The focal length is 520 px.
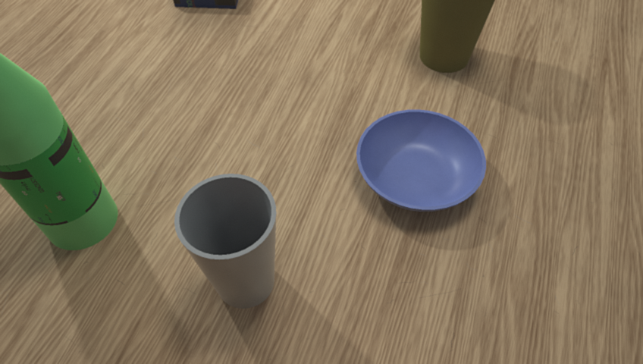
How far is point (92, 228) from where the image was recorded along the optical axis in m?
0.420

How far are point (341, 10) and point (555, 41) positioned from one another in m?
0.247

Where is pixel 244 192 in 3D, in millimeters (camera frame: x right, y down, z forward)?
(-54, 8, 360)

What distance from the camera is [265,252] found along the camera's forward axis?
338 millimetres

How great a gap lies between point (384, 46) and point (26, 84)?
1.223ft

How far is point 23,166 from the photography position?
343 mm

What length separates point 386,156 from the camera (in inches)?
18.88

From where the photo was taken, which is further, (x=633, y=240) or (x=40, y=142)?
(x=633, y=240)

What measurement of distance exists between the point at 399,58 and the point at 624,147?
239 millimetres

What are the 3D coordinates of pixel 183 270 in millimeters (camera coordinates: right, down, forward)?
(-112, 72, 419)

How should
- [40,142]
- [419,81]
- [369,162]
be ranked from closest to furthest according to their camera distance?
[40,142], [369,162], [419,81]

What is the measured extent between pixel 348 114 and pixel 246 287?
0.226 m

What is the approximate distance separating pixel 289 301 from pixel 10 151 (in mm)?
219

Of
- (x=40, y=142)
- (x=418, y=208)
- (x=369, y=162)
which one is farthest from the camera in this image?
(x=369, y=162)

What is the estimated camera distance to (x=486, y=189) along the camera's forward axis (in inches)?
18.20

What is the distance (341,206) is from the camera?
0.454m

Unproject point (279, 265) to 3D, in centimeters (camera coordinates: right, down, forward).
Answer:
(-3.4, 6.8, 42.0)

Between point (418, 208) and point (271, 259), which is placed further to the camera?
point (418, 208)

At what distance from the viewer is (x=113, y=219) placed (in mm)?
442

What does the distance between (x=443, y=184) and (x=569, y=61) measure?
0.232 metres

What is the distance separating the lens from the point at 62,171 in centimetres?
36.6

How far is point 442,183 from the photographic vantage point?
1.517 ft

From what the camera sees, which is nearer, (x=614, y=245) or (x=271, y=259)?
(x=271, y=259)
